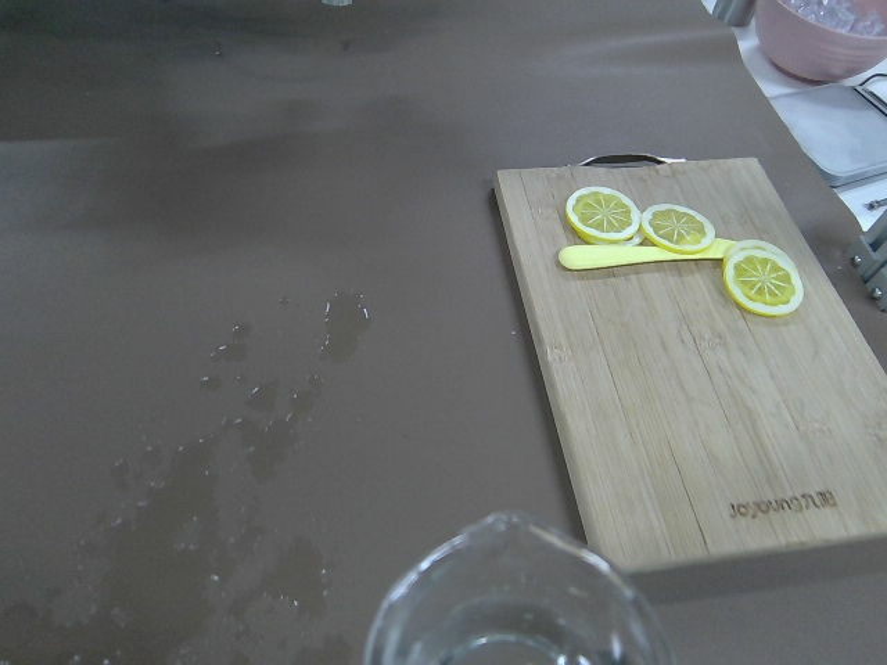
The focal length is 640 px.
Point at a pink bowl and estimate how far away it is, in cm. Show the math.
Pixel: (814, 51)
Opposite edges: (805, 77), (822, 26)
Apparent span = sqrt((822 - 805)^2 + (77 - 26)^2) = 54 px
Real span: about 7.0 cm
Depth = focal length * real span / apparent span = 640 * 7.0 / 54 = 83.0 cm
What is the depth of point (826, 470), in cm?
40.0
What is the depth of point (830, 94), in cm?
78.0
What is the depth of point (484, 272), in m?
0.49
